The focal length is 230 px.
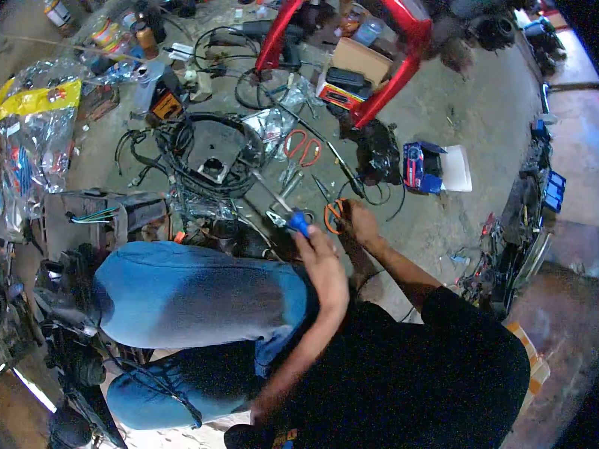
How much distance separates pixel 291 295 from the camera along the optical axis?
1.210 ft

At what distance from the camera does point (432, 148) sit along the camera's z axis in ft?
2.082

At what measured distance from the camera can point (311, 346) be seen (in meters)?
0.324

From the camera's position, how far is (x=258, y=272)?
324mm

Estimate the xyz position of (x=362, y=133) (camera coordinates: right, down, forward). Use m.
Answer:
(0.198, -0.280, 0.652)

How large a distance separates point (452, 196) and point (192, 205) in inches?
35.61

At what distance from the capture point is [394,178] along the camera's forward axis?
0.691 m

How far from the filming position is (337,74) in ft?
1.701

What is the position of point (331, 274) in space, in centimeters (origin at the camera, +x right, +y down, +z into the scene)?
(4.8, 7.3, 33.2)

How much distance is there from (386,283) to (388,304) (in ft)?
0.256

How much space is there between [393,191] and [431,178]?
0.146m

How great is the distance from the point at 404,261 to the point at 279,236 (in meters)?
0.334

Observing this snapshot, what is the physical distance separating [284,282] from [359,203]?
0.354 meters

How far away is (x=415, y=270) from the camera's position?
1.467 feet

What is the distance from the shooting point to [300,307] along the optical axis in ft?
1.244

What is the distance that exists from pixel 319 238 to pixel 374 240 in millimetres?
233

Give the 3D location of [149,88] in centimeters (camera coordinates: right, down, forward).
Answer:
(-30.4, -28.7, 34.0)

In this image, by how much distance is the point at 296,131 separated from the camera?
0.606 meters
